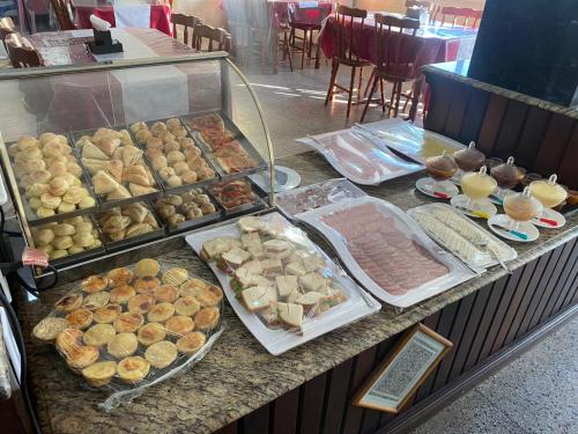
closer one? the white plate near column 310, row 326 / the metal tray near column 237, row 137
the white plate

